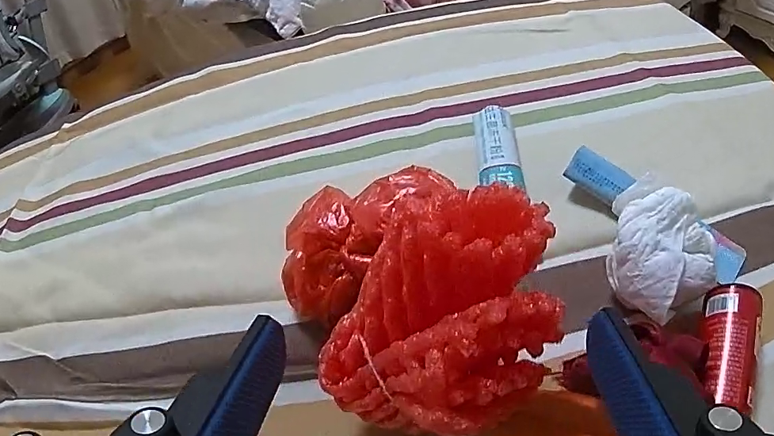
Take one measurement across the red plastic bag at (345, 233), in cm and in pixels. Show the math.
True size ≈ 6.3 cm
Edge pixels: (289, 301), (397, 171)
Size in the image = √((397 − 289)² + (301 − 171)²) = 169 px
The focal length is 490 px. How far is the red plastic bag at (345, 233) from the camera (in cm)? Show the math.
Distance from the camera = focal length × true size / size in the image = 490 × 6.3 / 169 = 18.3 cm
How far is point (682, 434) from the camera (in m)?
0.069
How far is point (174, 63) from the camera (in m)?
1.404
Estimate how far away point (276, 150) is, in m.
0.267
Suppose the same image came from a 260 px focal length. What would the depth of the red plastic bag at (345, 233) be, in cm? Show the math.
Distance from the camera = focal length × true size / size in the image = 260 × 6.3 / 169 = 9.7 cm
